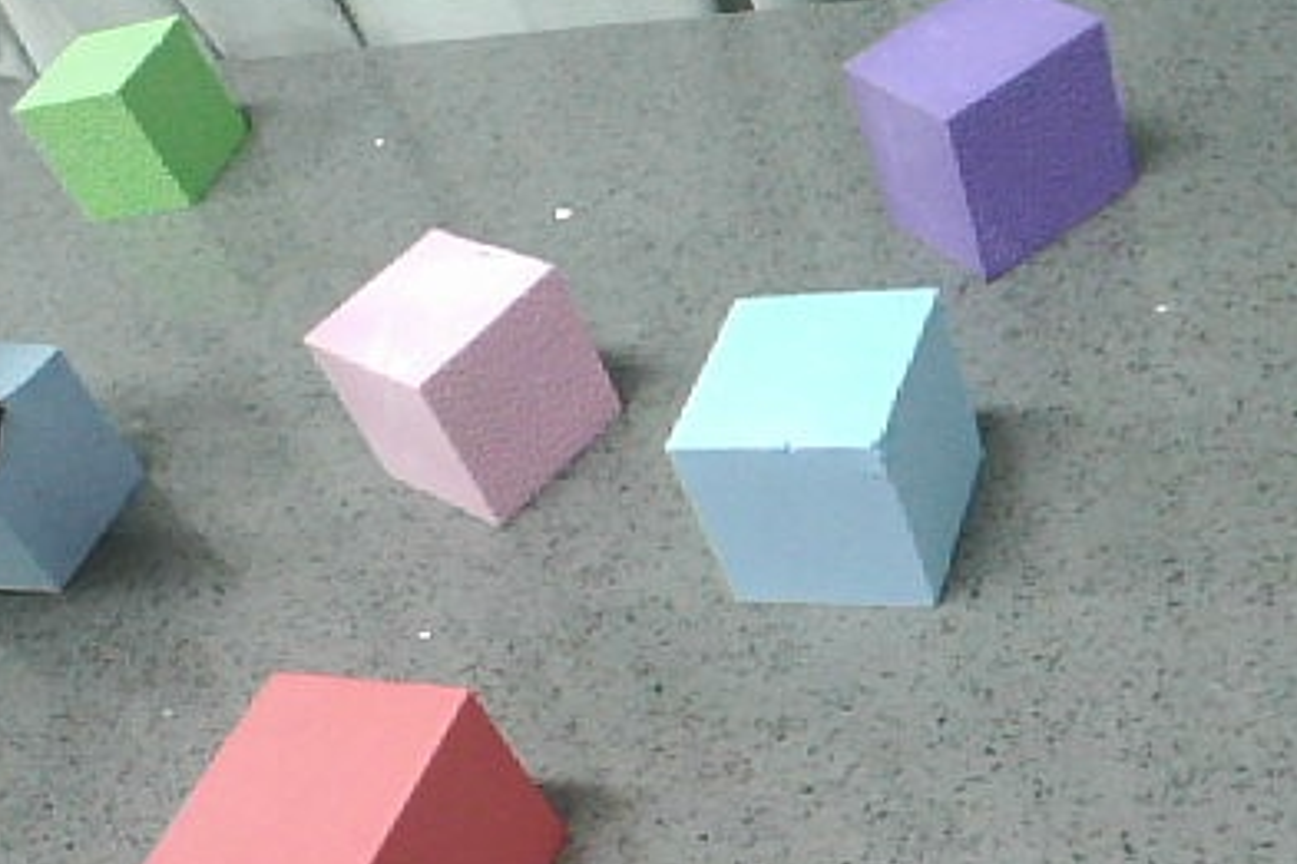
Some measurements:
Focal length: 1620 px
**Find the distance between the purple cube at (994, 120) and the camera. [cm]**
I'd say 48.6 centimetres.

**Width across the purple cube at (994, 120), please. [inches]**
About 3.2 inches across.

